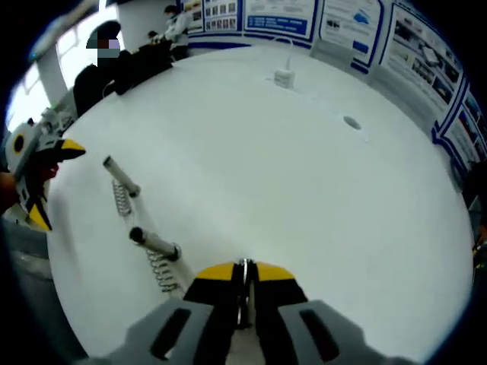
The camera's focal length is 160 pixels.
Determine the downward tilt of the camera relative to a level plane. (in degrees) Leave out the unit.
57
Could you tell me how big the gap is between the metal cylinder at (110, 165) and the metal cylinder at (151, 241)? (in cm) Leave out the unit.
8
